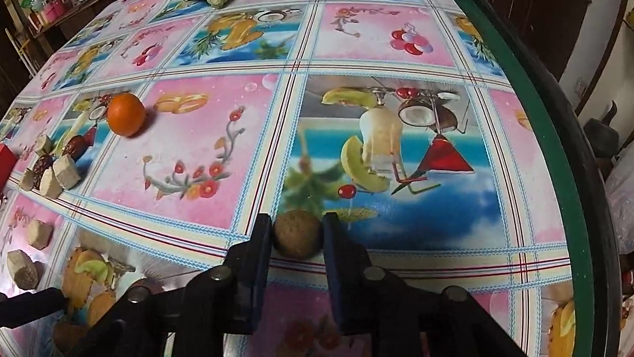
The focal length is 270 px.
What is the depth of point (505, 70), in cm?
18.6
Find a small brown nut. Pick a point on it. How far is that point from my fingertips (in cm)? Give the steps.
Where the fingertips would meet: pixel (296, 229), depth ≈ 12.9 cm
Small brown nut: pixel (296, 228), depth ≈ 11.6 cm
Forward = object depth - fingertip depth = 11.6 - 12.9 = -1.3 cm
Right of the fingertips ≈ 0.0 cm
Down from the fingertips ≈ -0.4 cm
Total distance = sqrt(forward^2 + right^2 + down^2) = sqrt((-1.3)^2 + 0.0^2 + (-0.4)^2) = 1.4 cm
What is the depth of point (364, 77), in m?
0.195
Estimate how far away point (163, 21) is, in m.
0.352
